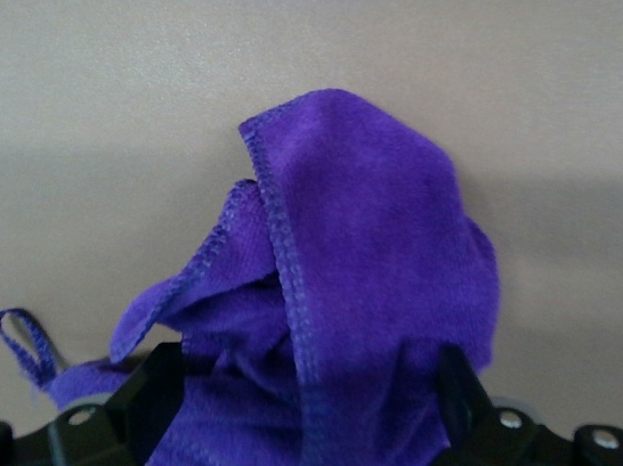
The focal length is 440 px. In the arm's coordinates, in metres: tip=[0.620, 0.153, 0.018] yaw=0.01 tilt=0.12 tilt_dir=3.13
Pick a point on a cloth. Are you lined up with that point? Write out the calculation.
Cloth: at (345, 263)
Going straight down, the gripper lands at: (314, 354)
Gap right in the picture ≈ 0.013 m
Gap up in the picture ≈ 0.040 m
Picture right, in the arm's axes = (cos(yaw), sin(yaw)) = (cos(0.01), sin(0.01)) = (1.000, 0.010)
Picture up, in the arm's axes = (-sin(yaw), cos(yaw)) = (-0.010, 1.000)
Move = gap right × picture right + gap up × picture up = 0.013 × (1.000, 0.010) + 0.040 × (-0.010, 1.000) = (0.013, 0.040) m
Goal = tip + move = (0.620, 0.153) + (0.013, 0.040) = (0.633, 0.193) m
Length of the move = √(0.013² + 0.040²) = 0.042 m
Lined up (within 0.02 m)? 0.042 ≥ 0.02, so no
